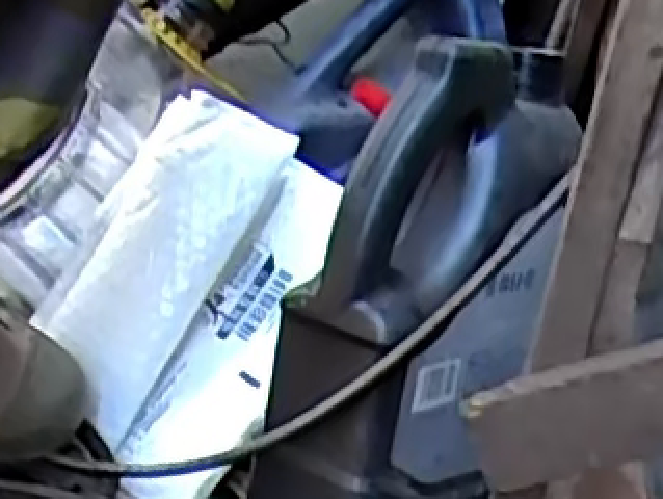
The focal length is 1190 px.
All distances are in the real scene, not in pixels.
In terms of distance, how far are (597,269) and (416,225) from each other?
0.341 feet

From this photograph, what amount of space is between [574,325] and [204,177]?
0.746 ft

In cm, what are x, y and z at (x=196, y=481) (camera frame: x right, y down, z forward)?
(-7.4, 12.7, 64.4)

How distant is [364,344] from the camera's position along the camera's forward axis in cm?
59.0

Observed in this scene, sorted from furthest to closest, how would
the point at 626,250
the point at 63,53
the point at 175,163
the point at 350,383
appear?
the point at 175,163 > the point at 350,383 > the point at 626,250 > the point at 63,53

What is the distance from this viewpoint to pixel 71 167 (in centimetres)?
69.5

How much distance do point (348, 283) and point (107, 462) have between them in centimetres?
17.3

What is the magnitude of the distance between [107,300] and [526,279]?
23.7cm

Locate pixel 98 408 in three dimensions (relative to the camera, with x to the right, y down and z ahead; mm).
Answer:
(-134, 91, 674)

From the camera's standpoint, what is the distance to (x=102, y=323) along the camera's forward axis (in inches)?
26.55

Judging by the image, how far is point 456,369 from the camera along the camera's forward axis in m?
0.633

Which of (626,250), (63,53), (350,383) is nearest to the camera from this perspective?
(63,53)

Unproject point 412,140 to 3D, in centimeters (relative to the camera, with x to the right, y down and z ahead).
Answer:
(3.9, -5.3, 57.6)

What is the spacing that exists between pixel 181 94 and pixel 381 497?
0.246m

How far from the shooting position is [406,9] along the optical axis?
2.341 feet

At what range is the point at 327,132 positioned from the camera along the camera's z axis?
71.4cm

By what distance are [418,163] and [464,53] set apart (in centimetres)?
5.7

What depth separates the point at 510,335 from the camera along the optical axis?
2.158 ft

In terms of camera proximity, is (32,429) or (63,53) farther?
(32,429)

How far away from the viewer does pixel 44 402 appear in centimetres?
65.4

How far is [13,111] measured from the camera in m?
0.489

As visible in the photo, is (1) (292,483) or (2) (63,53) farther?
(1) (292,483)
